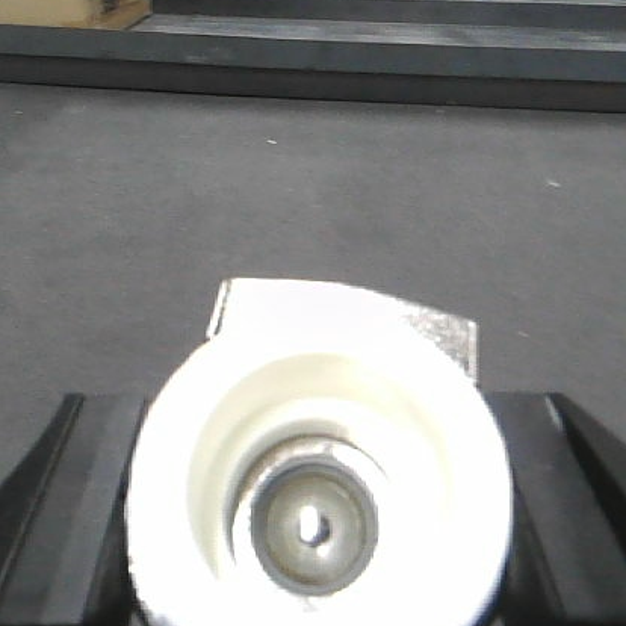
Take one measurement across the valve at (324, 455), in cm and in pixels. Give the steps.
Actual size ≈ 4.5 cm
Endpoints: (133, 455), (505, 455)
Size in the image = 505 − 133 = 372 px
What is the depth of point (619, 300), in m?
0.646
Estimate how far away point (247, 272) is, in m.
0.678
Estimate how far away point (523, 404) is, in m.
0.139
